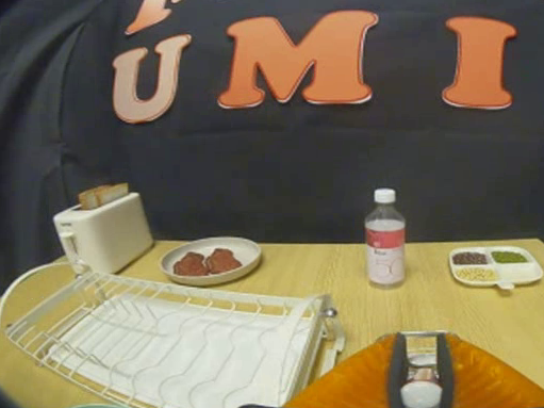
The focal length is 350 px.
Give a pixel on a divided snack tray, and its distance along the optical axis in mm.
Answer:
(495, 265), 498 mm

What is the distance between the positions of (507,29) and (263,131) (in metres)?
0.59

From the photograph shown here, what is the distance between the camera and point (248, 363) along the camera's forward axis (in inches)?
14.27

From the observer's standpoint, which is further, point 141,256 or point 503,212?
point 141,256

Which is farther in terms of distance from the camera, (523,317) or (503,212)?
(503,212)

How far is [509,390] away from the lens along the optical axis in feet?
0.23

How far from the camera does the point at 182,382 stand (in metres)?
0.34

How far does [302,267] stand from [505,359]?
405 millimetres

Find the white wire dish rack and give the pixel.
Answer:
(178,342)

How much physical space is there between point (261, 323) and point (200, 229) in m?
0.45

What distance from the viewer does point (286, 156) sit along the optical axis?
74.4 cm

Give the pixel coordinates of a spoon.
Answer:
[421, 394]

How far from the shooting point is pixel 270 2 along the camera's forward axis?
2.237ft

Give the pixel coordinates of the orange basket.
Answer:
(487, 380)

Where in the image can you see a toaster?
(103, 231)

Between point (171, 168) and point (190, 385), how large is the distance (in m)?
0.62

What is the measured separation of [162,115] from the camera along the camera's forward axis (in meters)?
0.83

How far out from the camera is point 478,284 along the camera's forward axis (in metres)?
0.46

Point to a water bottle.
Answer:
(386, 241)

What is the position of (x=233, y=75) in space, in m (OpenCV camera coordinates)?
(-0.109, -0.324, 0.745)

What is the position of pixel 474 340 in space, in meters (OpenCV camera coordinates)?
(0.228, 0.192, 0.335)

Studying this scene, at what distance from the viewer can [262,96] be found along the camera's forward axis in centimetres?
73.3

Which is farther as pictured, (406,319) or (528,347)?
(406,319)
